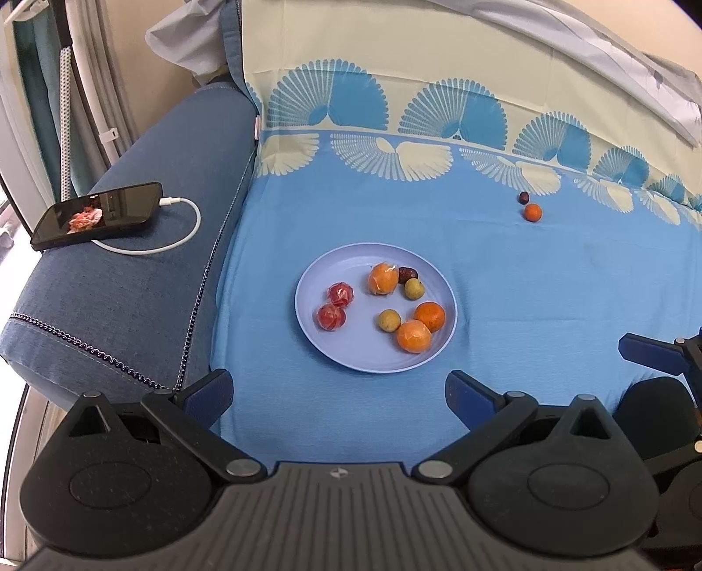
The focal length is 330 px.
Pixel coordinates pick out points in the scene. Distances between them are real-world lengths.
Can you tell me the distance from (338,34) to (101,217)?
0.569 m

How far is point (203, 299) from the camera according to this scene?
0.362 m

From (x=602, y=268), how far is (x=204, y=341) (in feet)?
2.160

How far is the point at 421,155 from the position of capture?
2.136ft

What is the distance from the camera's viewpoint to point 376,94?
0.601 metres

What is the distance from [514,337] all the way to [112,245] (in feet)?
1.557

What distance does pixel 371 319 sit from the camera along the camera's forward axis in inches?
15.43

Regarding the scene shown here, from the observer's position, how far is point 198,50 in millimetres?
519

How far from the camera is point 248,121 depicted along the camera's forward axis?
565mm

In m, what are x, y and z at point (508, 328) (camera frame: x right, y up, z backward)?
(0.220, -0.046, -0.388)

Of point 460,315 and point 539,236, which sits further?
point 539,236

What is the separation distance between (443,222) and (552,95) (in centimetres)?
50.3

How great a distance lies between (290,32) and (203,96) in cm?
22.3

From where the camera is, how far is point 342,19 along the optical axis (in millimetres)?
491

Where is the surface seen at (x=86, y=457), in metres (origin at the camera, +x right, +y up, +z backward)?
(-0.058, -0.037, -0.050)

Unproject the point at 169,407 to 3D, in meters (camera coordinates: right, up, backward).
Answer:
(-0.051, -0.033, -0.082)

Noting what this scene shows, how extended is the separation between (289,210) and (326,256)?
6.00 inches

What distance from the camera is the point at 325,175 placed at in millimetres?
602

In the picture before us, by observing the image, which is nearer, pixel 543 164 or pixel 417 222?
pixel 417 222

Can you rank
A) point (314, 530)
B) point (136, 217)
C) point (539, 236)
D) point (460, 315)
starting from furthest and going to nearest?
point (539, 236), point (460, 315), point (136, 217), point (314, 530)

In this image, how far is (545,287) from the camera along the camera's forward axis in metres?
0.433

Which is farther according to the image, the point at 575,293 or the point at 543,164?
the point at 543,164

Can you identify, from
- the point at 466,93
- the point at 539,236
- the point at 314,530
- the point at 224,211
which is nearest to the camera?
the point at 314,530
